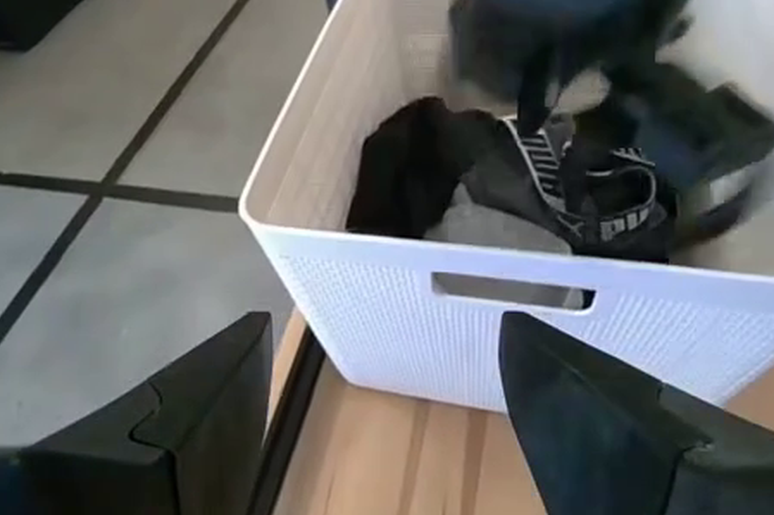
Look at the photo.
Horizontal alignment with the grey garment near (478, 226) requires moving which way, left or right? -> Right
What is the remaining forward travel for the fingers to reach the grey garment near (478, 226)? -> About 12 inches
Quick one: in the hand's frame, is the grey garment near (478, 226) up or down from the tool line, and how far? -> 3 inches down
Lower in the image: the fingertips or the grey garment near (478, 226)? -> The fingertips
